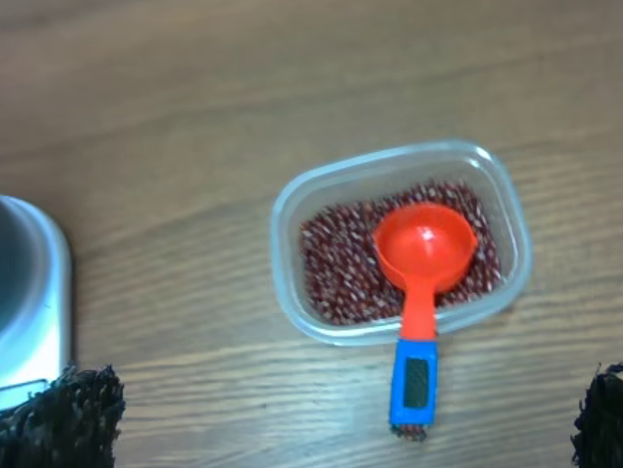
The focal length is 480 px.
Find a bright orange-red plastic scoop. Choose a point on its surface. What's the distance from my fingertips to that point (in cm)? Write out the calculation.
Where the fingertips would meet: at (354, 397), depth ≈ 9.5 cm
Bright orange-red plastic scoop: at (423, 234), depth ≈ 33.6 cm
Ahead = object depth − fingertip depth = 33.6 − 9.5 = 24.1 cm
Right of the fingertips ≈ 4.8 cm
Down from the fingertips ≈ -2.6 cm
Total distance = √(ahead² + right² + down²) = √(24.1² + 4.8² + (-2.6)²) = 24.7 cm
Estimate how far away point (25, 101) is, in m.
0.457
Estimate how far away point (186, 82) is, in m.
0.442
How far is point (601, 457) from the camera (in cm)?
8.8
